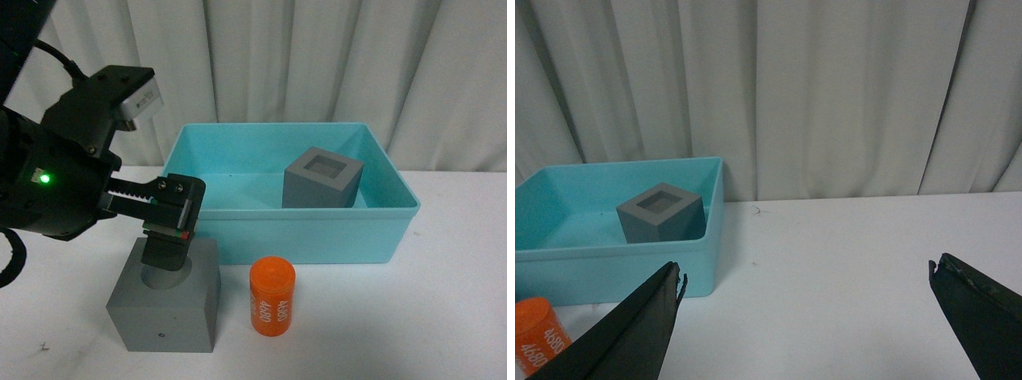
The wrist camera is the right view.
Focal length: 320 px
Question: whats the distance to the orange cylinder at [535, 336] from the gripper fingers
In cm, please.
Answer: 32.5 cm

